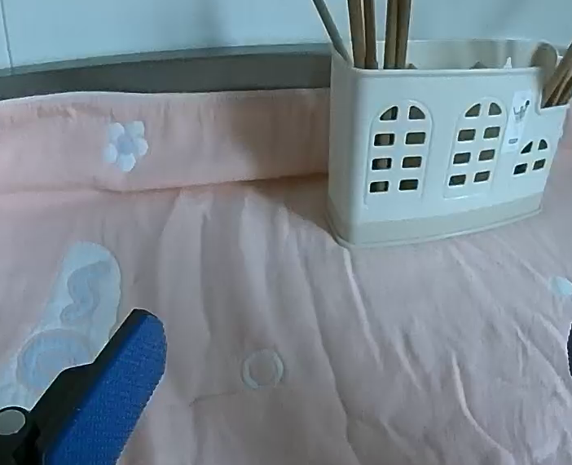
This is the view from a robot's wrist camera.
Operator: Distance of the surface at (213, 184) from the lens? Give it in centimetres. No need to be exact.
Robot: ~45 cm
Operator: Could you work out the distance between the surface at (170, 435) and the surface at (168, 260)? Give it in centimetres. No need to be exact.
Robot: ~15 cm
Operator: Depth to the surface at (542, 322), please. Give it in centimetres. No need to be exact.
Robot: ~31 cm
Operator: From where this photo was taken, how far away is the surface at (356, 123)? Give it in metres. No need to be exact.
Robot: ~0.32 m
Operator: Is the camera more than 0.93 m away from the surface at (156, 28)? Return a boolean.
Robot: false
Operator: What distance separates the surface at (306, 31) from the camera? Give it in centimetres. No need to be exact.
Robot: ~43 cm
